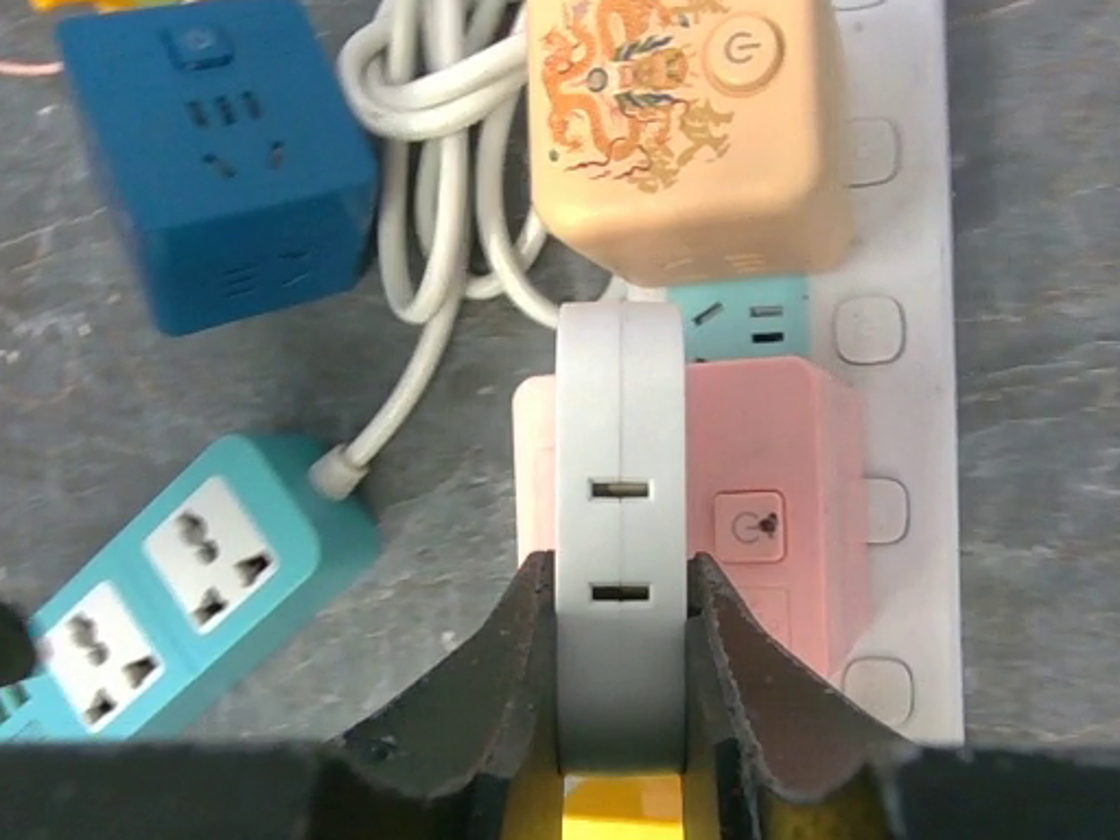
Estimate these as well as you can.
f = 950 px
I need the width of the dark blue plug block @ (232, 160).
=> Somewhere near 6.1 cm.
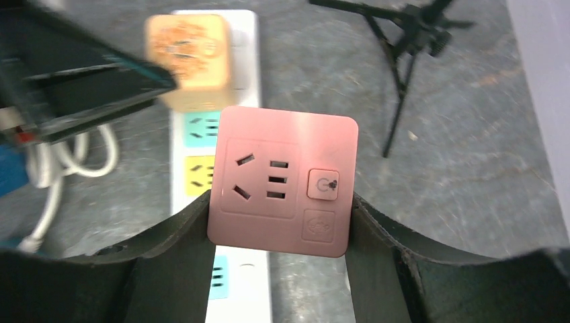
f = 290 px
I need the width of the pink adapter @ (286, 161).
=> Somewhere near 5.8 cm.
